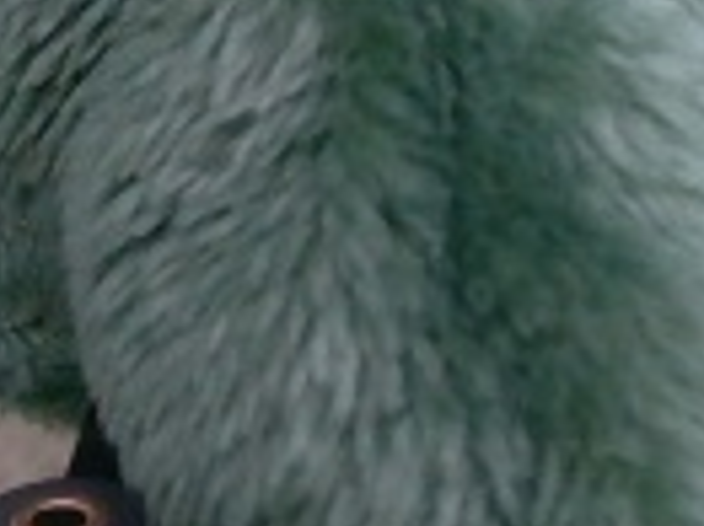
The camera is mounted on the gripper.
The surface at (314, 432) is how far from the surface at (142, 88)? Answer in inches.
About 1.0 inches

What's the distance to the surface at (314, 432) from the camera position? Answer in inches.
About 2.7 inches

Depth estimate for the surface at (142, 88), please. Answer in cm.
About 7.4 centimeters

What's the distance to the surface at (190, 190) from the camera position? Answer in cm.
About 7.2 centimeters

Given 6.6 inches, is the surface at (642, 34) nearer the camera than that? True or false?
True

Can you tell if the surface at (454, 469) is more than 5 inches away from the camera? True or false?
False

